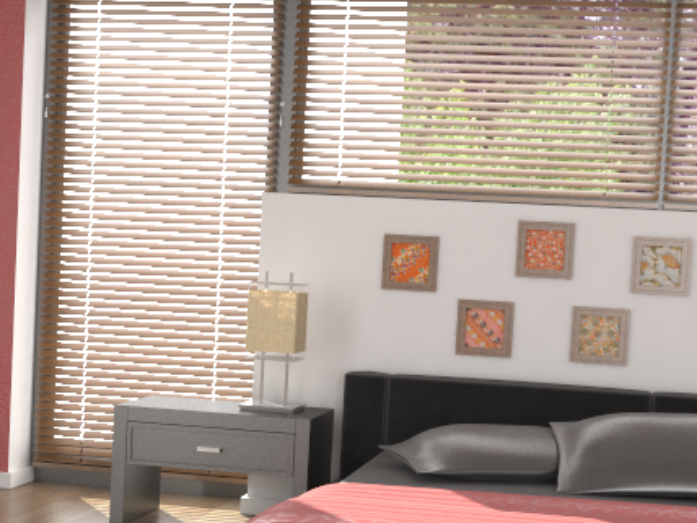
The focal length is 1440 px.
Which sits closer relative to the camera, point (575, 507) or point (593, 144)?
point (575, 507)

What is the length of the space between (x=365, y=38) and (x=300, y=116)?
39cm

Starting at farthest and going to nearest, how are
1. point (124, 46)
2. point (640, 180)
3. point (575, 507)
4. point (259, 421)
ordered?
1. point (124, 46)
2. point (640, 180)
3. point (259, 421)
4. point (575, 507)

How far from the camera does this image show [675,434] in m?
4.36

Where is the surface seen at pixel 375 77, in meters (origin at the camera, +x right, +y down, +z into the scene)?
(0.10, -0.71, 5.63)

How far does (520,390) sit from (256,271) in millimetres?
1231

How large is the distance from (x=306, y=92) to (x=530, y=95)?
0.85 metres

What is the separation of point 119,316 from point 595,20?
216 cm

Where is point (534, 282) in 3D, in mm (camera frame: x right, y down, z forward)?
(667, 77, 5168)

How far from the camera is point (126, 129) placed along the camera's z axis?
5.76 metres

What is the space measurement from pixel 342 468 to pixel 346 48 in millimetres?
1617

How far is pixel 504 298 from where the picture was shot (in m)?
5.19

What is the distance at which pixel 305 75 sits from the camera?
567 cm

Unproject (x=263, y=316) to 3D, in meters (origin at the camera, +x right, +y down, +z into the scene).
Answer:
(-0.30, 0.19, 5.05)

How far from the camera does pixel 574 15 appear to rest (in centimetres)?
542

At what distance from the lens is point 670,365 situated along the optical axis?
200 inches

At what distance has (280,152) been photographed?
567 cm

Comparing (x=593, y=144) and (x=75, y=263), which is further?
(x=75, y=263)

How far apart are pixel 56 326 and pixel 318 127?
1.33 metres

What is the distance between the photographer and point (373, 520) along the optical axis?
3.37 m

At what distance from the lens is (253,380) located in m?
5.37

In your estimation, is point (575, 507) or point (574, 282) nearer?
point (575, 507)

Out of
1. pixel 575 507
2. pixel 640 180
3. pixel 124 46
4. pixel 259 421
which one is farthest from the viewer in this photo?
pixel 124 46
